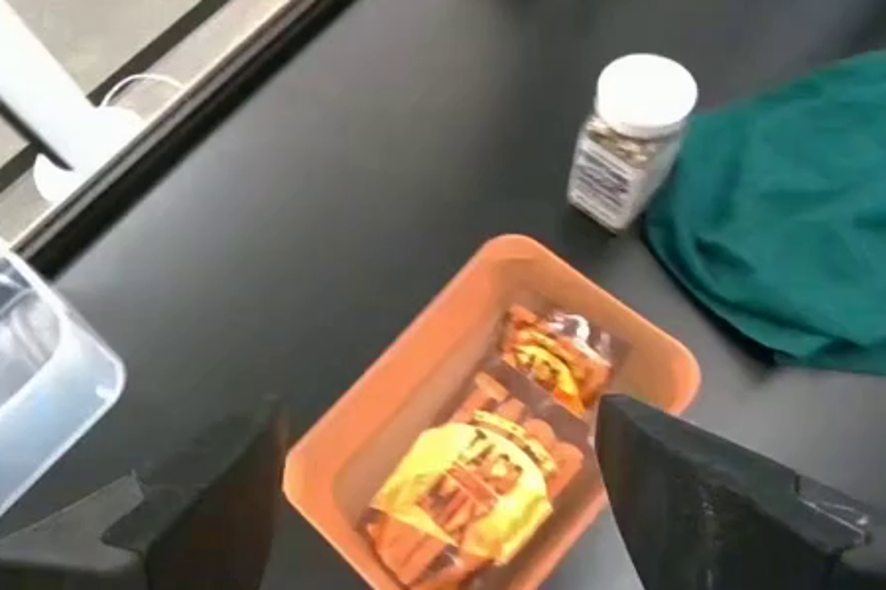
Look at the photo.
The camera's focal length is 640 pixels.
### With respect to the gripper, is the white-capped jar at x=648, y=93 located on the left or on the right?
right

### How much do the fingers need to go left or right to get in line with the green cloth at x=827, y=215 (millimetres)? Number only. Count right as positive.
240

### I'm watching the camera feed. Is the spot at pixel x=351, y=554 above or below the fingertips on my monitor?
below

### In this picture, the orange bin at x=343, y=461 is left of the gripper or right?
left

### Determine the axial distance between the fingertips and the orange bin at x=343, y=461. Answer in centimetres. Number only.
21.2

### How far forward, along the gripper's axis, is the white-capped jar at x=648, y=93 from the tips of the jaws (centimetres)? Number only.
24.6

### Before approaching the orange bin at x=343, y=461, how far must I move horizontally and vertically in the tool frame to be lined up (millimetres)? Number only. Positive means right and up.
[-35, -148]

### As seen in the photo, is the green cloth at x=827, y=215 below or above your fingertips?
above

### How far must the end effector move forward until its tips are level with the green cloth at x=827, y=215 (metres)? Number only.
0.259

